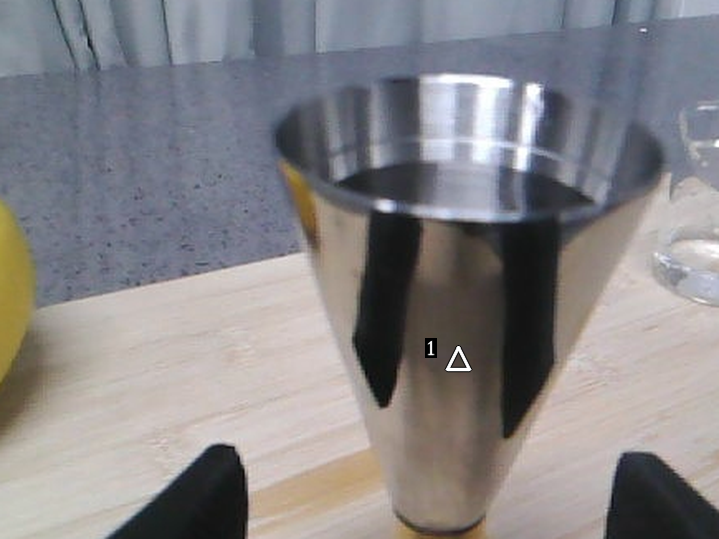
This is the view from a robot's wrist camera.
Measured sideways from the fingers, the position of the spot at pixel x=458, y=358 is 0.3 cm to the right.
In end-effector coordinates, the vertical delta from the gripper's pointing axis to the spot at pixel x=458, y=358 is 3.3 cm up.
